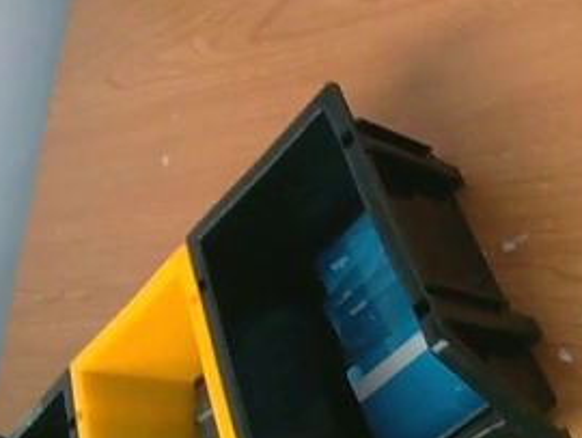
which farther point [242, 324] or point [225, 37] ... Point [225, 37]
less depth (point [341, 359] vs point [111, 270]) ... Point [341, 359]
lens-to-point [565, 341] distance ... 34.8 centimetres
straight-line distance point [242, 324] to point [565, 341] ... 15.2 centimetres
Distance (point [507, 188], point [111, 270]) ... 36.6 centimetres
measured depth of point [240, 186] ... 41.6 centimetres
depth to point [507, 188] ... 38.8 centimetres
